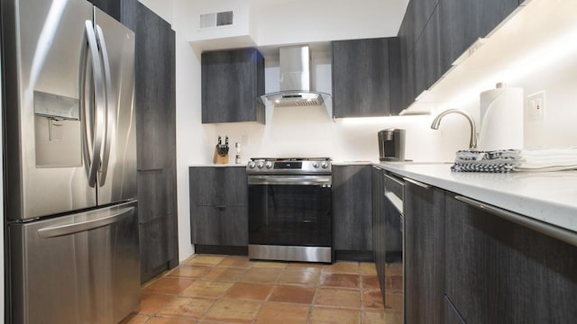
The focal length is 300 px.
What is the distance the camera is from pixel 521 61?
138 centimetres

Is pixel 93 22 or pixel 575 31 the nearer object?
pixel 575 31

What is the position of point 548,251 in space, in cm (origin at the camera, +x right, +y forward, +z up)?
(32, 37, -11)

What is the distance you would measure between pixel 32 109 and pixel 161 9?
6.06 ft

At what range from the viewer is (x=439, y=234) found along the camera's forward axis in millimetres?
826

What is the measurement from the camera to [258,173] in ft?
9.48

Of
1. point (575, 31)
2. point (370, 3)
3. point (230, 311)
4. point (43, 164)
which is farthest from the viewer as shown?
point (370, 3)

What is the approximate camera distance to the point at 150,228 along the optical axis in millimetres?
2344

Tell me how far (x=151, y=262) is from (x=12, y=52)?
168 cm

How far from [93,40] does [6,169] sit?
73 cm

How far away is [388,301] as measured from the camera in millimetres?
1615

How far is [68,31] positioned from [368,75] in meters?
2.47

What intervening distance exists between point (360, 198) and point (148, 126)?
194 centimetres

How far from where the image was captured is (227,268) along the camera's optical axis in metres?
2.72

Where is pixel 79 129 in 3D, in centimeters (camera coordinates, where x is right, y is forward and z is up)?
(-104, 147, 16)

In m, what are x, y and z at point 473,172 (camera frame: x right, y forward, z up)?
(0.59, 0.94, -0.03)

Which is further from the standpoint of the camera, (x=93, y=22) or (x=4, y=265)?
(x=93, y=22)

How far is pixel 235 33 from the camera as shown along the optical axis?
2.97 meters

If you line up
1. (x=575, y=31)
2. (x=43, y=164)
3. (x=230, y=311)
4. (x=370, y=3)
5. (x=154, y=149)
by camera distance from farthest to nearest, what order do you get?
(x=370, y=3)
(x=154, y=149)
(x=230, y=311)
(x=43, y=164)
(x=575, y=31)

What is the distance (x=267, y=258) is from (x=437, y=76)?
7.04 feet

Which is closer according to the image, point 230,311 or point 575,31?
point 575,31

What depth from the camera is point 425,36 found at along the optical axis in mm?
1853

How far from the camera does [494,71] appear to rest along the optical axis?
5.01ft
